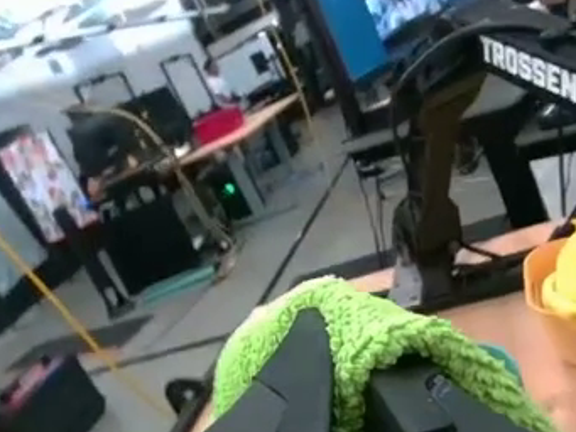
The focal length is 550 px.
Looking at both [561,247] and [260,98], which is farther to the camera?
[260,98]

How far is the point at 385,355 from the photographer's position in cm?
7.7

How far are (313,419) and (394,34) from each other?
4.474 feet

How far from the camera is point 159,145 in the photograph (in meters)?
4.820

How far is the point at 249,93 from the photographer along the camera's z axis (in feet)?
18.145

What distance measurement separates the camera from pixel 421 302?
0.765m

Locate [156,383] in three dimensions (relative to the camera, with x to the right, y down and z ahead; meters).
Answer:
(-0.750, 0.957, 3.084)

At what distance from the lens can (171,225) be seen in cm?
455.3

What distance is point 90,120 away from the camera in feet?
14.986

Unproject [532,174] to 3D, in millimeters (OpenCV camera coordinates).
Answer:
(496, -83, 1105)

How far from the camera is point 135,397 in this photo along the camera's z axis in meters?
3.046

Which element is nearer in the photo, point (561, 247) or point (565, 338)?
point (565, 338)

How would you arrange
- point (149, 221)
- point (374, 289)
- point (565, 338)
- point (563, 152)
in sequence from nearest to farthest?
point (565, 338), point (374, 289), point (563, 152), point (149, 221)

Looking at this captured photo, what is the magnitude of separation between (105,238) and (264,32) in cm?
251.9

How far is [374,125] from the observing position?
1.317 m

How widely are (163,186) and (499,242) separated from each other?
4057 millimetres

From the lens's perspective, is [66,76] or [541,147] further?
[66,76]

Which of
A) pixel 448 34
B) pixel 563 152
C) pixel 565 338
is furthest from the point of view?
pixel 563 152

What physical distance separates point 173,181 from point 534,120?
4.055 meters

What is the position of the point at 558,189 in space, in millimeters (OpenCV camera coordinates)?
(533, -51, 1073)

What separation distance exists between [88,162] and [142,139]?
0.492 meters

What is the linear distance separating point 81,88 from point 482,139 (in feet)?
15.742

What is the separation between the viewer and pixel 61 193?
4.750m
